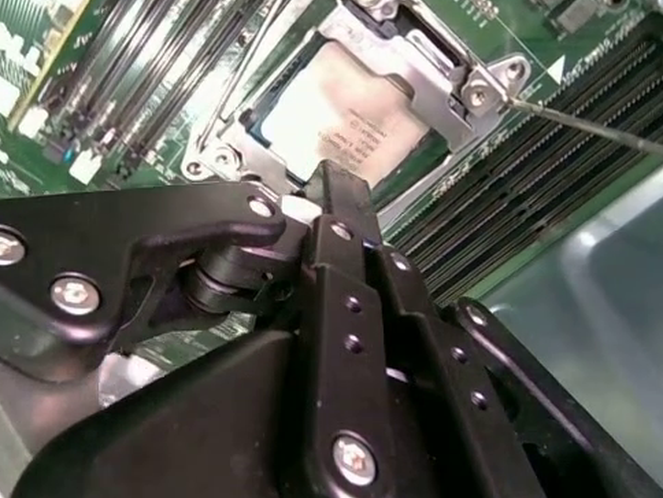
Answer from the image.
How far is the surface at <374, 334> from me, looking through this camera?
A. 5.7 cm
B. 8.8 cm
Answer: B
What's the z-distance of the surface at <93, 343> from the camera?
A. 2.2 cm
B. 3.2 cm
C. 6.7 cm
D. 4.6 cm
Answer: C
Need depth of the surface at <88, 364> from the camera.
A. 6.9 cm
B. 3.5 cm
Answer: A
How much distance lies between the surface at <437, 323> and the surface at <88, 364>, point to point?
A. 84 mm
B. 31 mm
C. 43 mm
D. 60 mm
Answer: D
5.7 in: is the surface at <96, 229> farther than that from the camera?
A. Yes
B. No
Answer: B
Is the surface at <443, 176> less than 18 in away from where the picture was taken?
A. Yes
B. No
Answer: A
